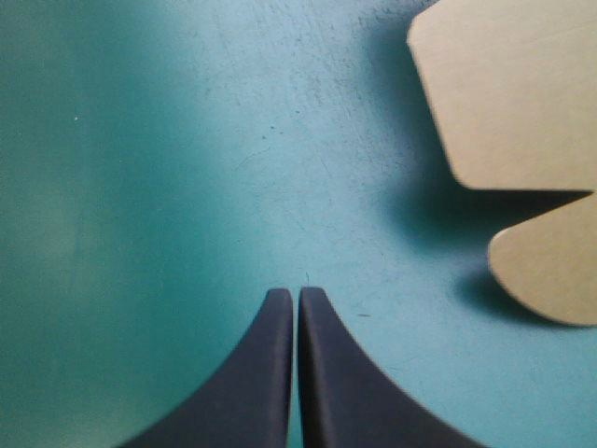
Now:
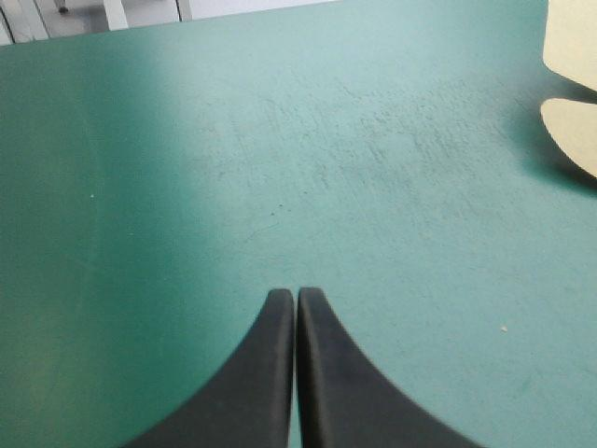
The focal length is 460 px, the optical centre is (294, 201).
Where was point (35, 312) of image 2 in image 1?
[37, 245]
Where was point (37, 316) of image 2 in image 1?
[39, 249]
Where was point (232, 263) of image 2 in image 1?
[225, 192]
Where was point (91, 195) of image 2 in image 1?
[75, 117]
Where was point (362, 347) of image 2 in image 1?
[350, 277]
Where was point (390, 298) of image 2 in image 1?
[379, 227]
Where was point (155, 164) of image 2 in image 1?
[138, 79]
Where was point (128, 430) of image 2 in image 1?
[137, 355]
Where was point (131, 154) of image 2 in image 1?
[111, 67]
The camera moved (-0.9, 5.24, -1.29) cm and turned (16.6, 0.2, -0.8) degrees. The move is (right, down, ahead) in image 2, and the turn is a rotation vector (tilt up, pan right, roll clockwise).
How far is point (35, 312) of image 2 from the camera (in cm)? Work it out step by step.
Match in image 1: (37, 245)
Lens distortion: small
With the camera's turn undone = (37, 245) rotated by (-16.6, -0.2, 0.8) degrees = (14, 384)
Disparity in y = 384 - 312 = 72 px
Pixels from centre = 384 - 201 = 183 px
Depth = (focal length * move down - pixels from centre * move ahead) / disparity = (460 * 5.24 - 183 * (-1.29)) / 72 = (2410.4 - (-236.07)) / 72 = 2646.47 / 72 = 36.8 cm
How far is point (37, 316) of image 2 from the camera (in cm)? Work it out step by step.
Match in image 1: (39, 249)
Lens distortion: small
With the camera's turn undone = (39, 249) rotated by (-16.6, -0.2, 0.8) degrees = (16, 388)
Disparity in y = 388 - 316 = 72 px
Pixels from centre = 388 - 201 = 187 px
Depth = (focal length * move down - pixels from centre * move ahead) / disparity = (460 * 5.24 - 187 * (-1.29)) / 72 = (2410.4 - (-241.23)) / 72 = 2651.63 / 72 = 36.8 cm
